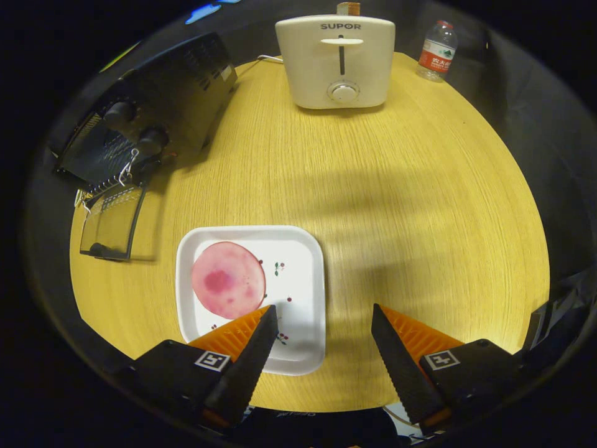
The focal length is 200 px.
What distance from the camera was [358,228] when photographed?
0.594 feet

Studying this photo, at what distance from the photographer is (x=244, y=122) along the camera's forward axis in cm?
26.1

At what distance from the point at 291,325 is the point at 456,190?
0.238 m

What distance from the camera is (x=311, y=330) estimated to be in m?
0.155

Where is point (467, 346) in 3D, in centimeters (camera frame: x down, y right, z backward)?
(6.9, 7.8, -5.0)

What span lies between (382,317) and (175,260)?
239 mm

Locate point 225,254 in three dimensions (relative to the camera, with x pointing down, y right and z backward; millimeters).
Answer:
(34, -75, -191)

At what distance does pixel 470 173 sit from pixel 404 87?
0.224 meters

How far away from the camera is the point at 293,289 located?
0.173 m

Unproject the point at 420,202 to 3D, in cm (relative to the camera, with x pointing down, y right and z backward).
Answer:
(-2.6, 12.2, -17.6)

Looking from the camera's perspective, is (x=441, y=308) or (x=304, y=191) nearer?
(x=441, y=308)

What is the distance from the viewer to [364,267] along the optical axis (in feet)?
0.550

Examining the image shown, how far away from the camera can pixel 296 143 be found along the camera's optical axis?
22.7 cm

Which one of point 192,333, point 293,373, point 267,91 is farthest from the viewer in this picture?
point 267,91

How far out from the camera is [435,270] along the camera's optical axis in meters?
0.150

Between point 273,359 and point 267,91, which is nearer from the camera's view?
point 273,359

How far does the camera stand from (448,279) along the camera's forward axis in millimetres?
142

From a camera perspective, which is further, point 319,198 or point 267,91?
point 267,91

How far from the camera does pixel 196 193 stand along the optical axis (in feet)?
0.777

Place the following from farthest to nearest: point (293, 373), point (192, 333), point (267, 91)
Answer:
point (267, 91) > point (192, 333) > point (293, 373)

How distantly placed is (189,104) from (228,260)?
0.721 ft

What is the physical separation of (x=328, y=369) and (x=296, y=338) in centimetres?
4.8

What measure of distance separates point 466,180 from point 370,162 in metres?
0.123
